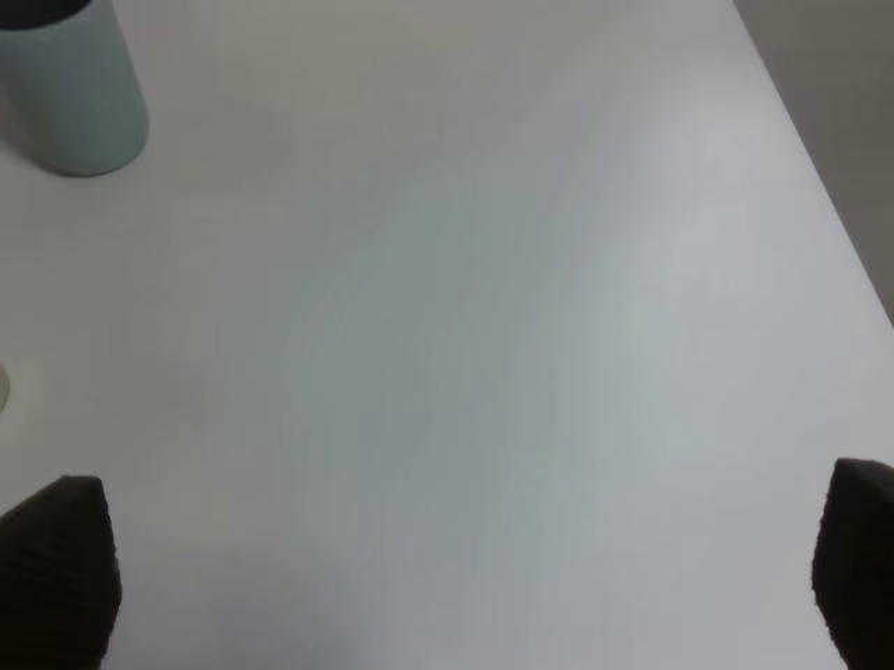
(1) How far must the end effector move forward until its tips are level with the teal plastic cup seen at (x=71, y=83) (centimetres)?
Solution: 31.4 cm
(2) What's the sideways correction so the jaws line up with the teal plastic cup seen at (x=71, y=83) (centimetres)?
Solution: Left: 16.6 cm
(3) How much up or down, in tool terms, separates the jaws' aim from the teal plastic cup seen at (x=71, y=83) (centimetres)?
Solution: Up: 2.9 cm
